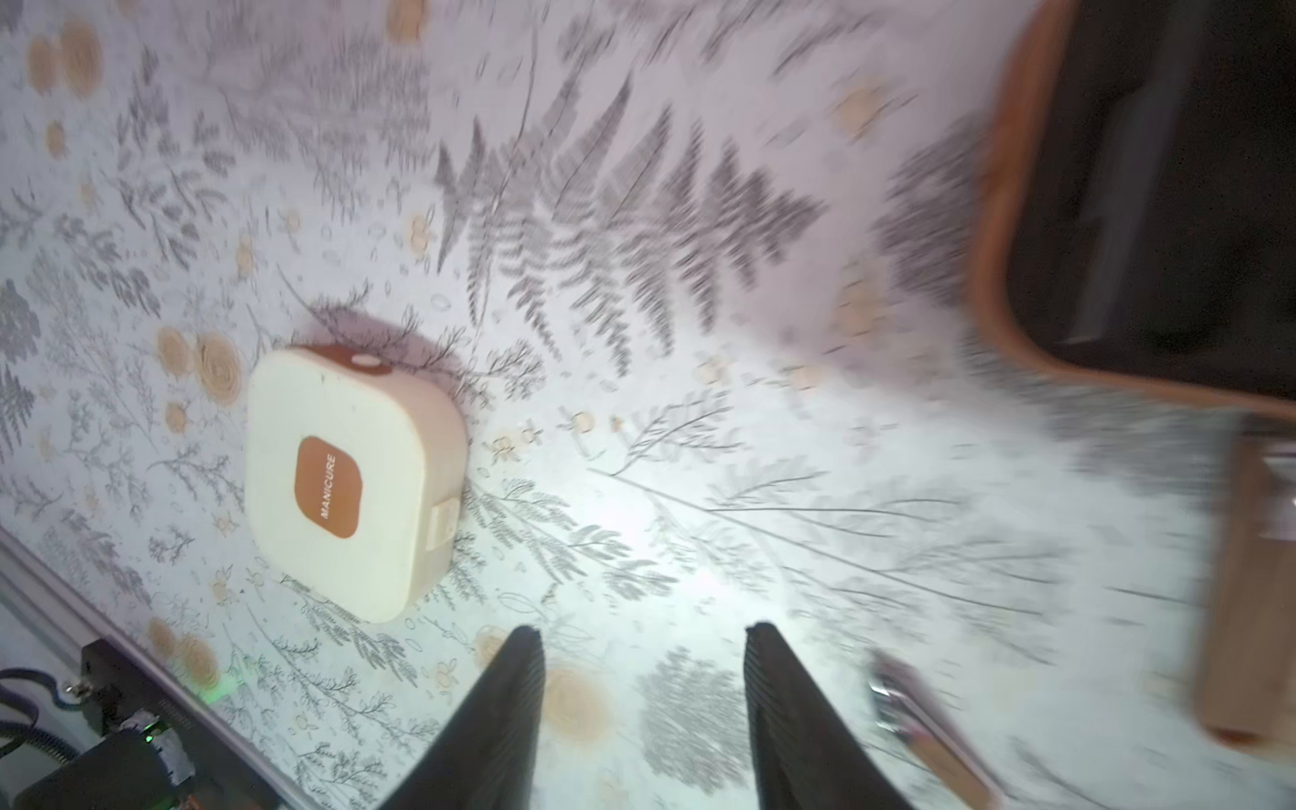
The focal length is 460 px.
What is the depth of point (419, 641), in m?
0.246
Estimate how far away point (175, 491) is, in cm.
29.9
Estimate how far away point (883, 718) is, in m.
0.170
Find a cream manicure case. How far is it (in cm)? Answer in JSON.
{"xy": [358, 440], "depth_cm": 20.0}
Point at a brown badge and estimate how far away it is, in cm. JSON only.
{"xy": [330, 482], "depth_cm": 20.9}
